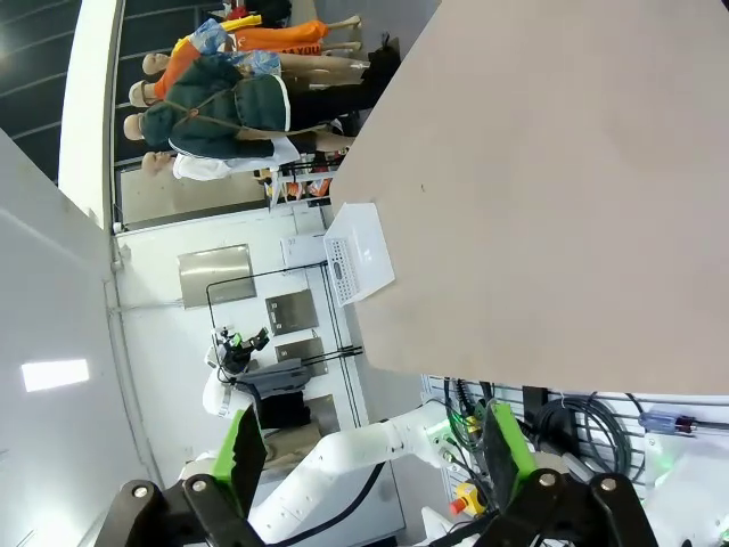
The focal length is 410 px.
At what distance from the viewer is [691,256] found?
0.960 feet

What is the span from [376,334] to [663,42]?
0.976 m

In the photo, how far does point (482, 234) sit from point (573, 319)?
0.666 feet

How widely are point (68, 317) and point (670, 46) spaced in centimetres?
339.6

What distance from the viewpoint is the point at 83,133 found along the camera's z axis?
3.399 metres

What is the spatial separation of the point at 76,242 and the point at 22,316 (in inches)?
46.82

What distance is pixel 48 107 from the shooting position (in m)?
3.223

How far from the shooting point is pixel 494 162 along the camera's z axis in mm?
537

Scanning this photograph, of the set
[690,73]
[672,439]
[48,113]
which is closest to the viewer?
[690,73]

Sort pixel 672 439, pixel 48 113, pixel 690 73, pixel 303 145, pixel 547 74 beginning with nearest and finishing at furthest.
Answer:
pixel 690 73 → pixel 547 74 → pixel 672 439 → pixel 303 145 → pixel 48 113

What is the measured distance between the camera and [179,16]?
3916 mm

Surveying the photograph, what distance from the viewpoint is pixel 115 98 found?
144.67 inches

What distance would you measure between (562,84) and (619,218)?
0.534ft

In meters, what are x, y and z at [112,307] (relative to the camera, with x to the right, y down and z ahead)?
(-2.492, 0.189, 3.534)

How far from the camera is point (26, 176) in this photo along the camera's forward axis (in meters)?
1.900

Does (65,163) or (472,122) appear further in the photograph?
(65,163)

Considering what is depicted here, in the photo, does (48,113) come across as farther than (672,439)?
Yes

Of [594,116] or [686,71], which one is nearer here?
[686,71]

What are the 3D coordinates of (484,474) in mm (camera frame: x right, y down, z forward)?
(293, 464, 931)

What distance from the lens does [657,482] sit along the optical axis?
1.511ft

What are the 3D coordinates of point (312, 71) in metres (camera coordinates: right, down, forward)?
(-0.318, -1.277, 2.206)

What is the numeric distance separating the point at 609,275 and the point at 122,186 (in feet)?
15.491

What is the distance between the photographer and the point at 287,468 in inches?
147.22
